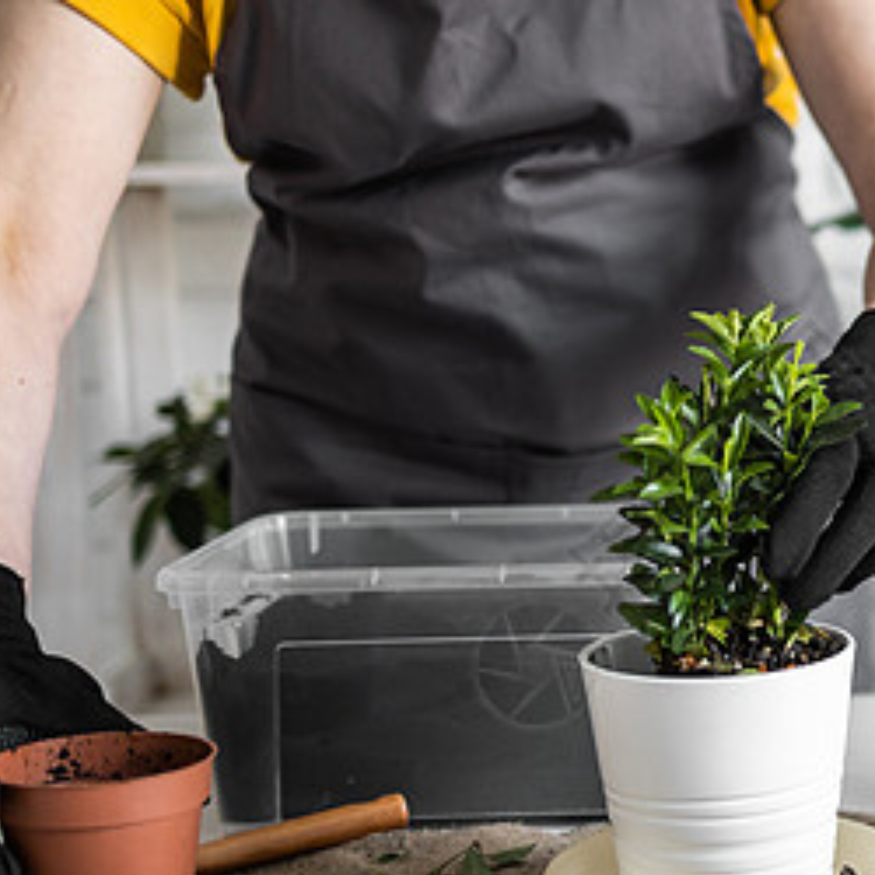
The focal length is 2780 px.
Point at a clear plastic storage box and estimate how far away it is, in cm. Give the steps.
Pixel: (400, 659)
Edge pixels: (194, 666), (621, 624)
Size in the image = √((621 - 194)² + (666 - 624)²) = 429 px
Physical size ≈ 22.3 cm
Distance from the camera = focal length · physical size / size in the image = 2780 · 22.3 / 429 = 144.5 cm
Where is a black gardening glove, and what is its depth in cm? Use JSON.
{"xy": [869, 467], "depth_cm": 136.1}
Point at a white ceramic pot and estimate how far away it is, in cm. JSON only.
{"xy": [719, 778], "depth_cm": 122.3}
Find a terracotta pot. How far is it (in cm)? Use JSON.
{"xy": [106, 845], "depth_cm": 122.6}
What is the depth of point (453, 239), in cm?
171.1
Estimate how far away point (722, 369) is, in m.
1.242
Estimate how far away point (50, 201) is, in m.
1.632
